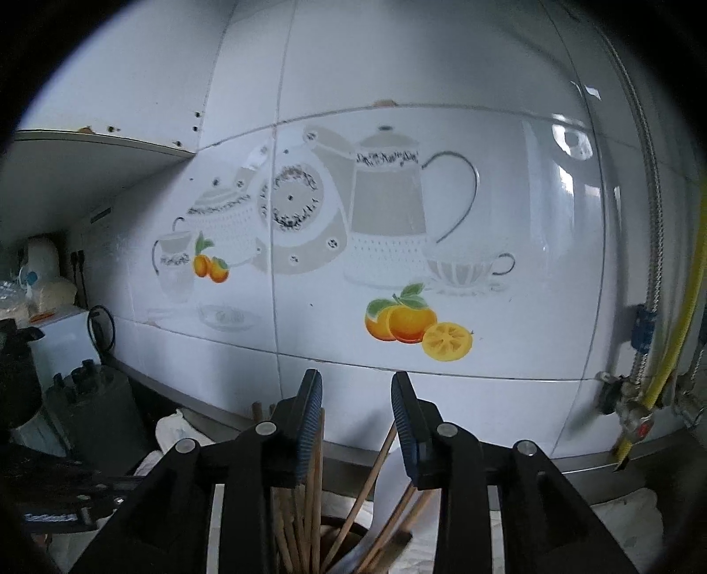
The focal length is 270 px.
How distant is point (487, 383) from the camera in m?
0.229

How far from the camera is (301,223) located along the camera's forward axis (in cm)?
24.8

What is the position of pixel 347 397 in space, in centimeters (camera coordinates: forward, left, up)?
(27.5, 0.8, -9.8)

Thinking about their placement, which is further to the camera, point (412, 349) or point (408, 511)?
point (412, 349)

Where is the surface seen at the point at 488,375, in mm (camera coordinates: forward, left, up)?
(227, -126, -67)

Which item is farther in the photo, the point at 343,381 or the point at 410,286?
the point at 343,381

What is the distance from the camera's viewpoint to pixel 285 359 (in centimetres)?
28.6

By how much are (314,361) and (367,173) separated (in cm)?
19.2

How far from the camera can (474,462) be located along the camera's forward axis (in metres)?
0.062

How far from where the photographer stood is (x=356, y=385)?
268mm

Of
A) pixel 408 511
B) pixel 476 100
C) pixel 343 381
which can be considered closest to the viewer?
pixel 408 511

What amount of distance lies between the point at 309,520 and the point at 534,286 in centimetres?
28.9

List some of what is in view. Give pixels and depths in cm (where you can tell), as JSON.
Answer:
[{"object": "yellow hose", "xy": [681, 331]}, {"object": "valve", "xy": [636, 424]}, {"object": "holder", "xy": [340, 534], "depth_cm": 17.4}, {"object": "white tiled wall", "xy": [397, 88], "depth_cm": 19.3}, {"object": "dark container", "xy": [97, 410]}]

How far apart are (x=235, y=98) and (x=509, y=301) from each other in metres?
0.377

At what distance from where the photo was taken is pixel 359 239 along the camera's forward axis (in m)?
0.236

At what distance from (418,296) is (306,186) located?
0.146 meters

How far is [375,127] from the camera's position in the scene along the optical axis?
209 mm

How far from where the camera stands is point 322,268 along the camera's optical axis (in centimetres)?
25.1
